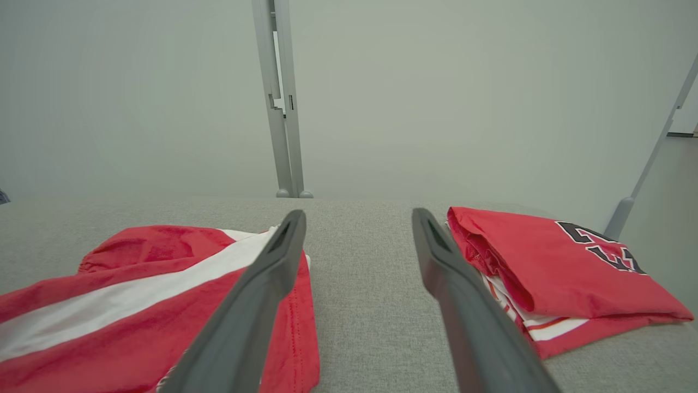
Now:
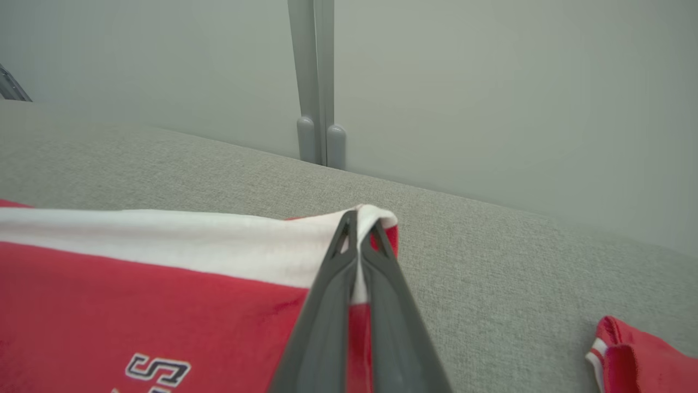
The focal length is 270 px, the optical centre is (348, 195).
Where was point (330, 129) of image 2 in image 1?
[301, 194]
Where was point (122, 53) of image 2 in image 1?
[134, 165]
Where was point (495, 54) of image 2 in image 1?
[391, 130]
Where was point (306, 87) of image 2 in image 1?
[282, 168]
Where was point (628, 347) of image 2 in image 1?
[452, 208]
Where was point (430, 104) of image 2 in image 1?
[364, 164]
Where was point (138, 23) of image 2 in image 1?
[153, 142]
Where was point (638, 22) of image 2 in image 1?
[453, 103]
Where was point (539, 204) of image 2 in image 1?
hidden
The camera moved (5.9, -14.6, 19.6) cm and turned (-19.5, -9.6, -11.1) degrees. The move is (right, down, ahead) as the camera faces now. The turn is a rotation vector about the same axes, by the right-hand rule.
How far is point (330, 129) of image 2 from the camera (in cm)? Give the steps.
Same point in image 1: (301, 194)
Lens distortion: small
With the camera's turn undone = (301, 194) rotated by (19.5, 9.6, 11.1) degrees = (356, 94)
Parallax in y = 94 - 129 = -35 px
Pixels from centre = 94 - 195 = -101 px
Depth = (focal length * move down - pixels from centre * move ahead) / parallax = (270 * (-14.6) - (-101) * 19.6) / (-35) = (-3942 - (-1979.6)) / (-35) = -1962.4 / (-35) = 56.1 cm
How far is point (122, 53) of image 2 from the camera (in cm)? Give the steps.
Same point in image 1: (134, 165)
Lens distortion: too large to triangulate
Estimated depth ~ 58.0 cm
